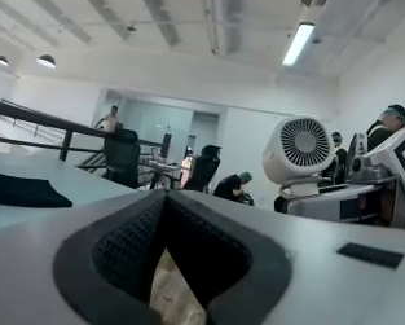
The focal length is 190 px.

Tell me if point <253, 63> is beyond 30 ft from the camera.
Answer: no
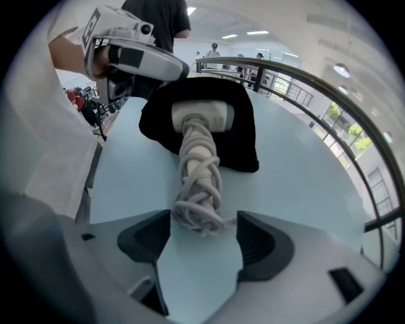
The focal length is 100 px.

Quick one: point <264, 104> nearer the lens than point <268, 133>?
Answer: no
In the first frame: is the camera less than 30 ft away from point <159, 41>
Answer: yes
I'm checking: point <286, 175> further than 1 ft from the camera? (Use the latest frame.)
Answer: no
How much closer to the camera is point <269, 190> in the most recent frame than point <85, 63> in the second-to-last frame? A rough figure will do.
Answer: 15 ft
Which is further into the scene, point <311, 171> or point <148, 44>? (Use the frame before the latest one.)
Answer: point <148, 44>
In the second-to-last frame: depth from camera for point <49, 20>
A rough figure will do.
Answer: 11 ft
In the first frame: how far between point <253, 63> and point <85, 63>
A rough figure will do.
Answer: 17 ft
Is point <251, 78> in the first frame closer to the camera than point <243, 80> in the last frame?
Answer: no
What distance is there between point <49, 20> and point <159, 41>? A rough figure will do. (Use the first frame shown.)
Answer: 11 ft
